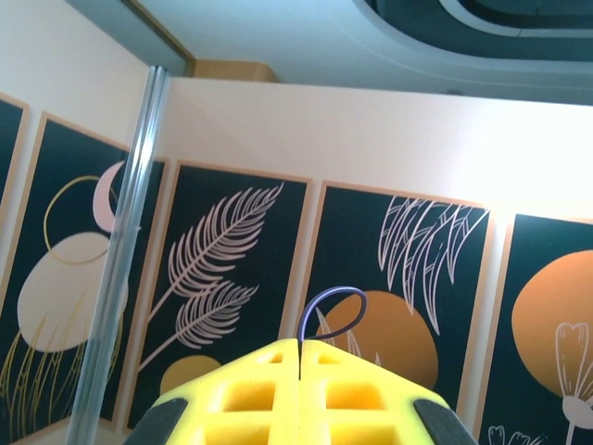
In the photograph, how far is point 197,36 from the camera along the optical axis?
2.826m

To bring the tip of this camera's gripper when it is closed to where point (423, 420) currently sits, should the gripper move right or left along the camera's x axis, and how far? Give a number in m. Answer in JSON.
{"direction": "right", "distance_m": 0.019}

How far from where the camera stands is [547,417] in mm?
608

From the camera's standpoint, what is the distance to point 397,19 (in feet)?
7.554

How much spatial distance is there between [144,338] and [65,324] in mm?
162

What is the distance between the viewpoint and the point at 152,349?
0.823 meters

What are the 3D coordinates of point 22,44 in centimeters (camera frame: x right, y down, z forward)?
(-43.7, -29.0, 58.3)

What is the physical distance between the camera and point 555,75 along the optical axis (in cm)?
235.4

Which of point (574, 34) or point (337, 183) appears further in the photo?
point (574, 34)

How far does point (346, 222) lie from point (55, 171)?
1.829 feet

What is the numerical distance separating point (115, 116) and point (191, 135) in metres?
0.162

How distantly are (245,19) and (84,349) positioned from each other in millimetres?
2367

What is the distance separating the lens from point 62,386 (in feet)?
2.551

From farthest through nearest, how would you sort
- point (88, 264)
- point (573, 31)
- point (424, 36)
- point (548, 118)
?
point (424, 36)
point (573, 31)
point (88, 264)
point (548, 118)

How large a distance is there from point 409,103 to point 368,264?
32.6 cm

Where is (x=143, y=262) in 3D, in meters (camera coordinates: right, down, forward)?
(-0.352, 0.089, 0.848)

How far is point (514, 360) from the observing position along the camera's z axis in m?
0.629

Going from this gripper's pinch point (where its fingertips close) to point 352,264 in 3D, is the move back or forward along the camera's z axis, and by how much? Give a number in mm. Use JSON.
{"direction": "forward", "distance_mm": 625}

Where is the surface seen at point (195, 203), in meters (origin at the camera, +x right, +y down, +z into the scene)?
(-0.222, -0.047, 0.825)

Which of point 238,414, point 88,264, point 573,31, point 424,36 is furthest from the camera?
point 424,36

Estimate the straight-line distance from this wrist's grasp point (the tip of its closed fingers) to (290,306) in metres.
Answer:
0.665

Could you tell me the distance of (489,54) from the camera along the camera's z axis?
2327mm

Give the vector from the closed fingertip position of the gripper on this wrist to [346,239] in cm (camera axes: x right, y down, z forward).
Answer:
(10.0, -0.4, 63.3)

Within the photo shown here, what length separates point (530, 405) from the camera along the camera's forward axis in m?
0.616

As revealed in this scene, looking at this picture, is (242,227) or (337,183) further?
(242,227)

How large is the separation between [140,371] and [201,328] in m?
0.184

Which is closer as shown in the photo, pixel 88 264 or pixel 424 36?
pixel 88 264
